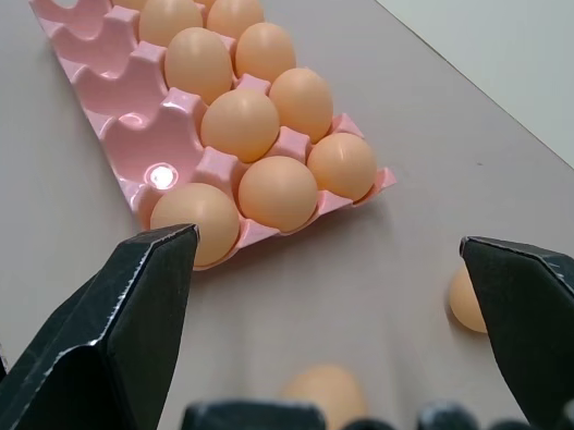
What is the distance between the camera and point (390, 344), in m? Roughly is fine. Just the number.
0.21
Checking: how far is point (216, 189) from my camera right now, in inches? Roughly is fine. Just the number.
8
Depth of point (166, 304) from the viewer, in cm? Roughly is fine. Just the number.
8
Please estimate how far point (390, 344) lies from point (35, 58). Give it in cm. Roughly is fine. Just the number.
29
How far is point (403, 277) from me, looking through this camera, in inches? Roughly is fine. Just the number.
9
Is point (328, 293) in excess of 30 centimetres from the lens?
No.
